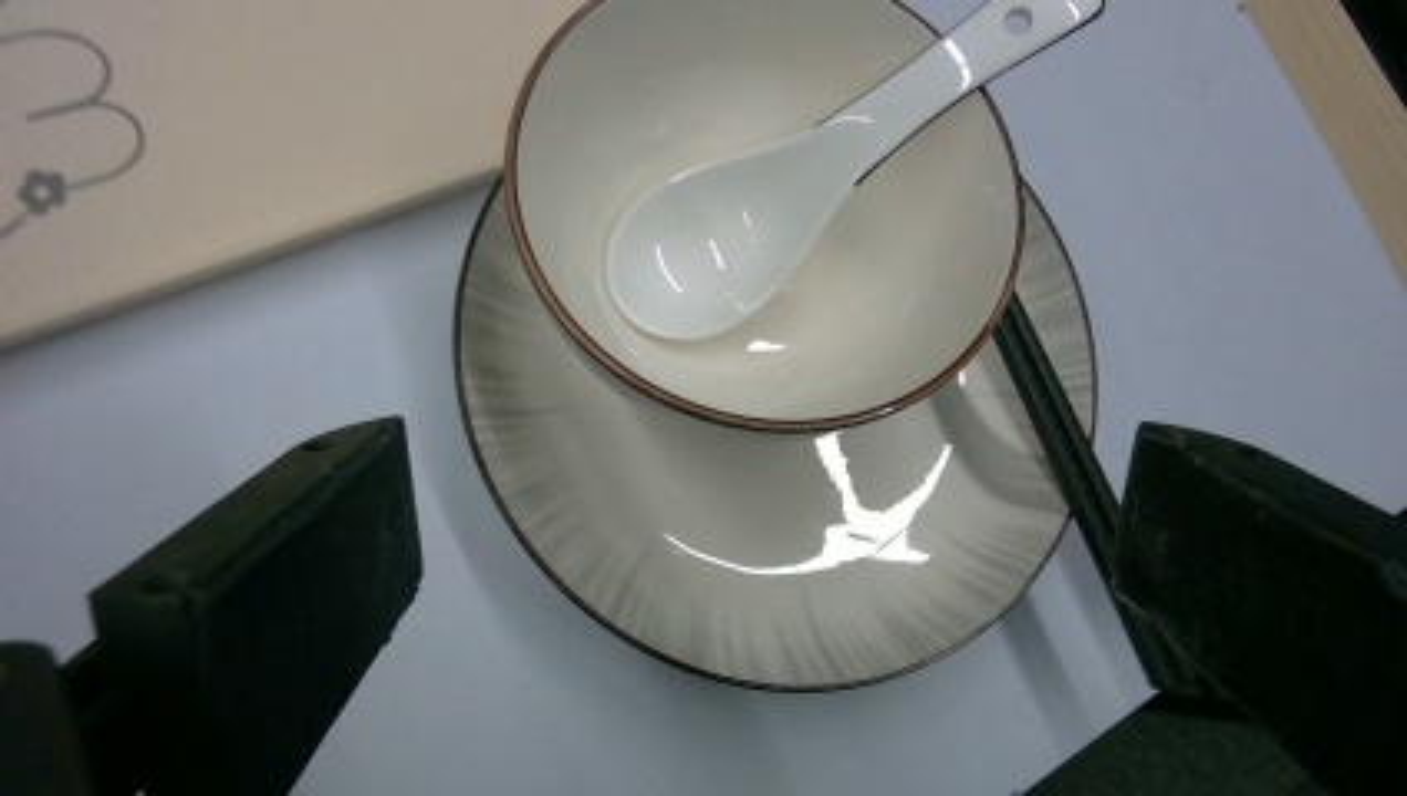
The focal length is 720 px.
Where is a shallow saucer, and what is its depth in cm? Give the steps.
Pixel: (798, 558)
Edges: (459, 390), (1039, 569)
Apparent size = √((1039 − 459)² + (569 − 390)²) = 607 px
Actual size ≈ 16.0 cm
Depth = focal length × actual size / apparent size = 720 × 16.0 / 607 = 19.0 cm
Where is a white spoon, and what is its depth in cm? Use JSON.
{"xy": [715, 237], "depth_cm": 19.1}
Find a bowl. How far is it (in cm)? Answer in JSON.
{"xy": [671, 81], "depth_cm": 18.3}
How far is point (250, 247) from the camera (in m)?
0.197
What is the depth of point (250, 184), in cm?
20.1
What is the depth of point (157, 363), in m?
0.190
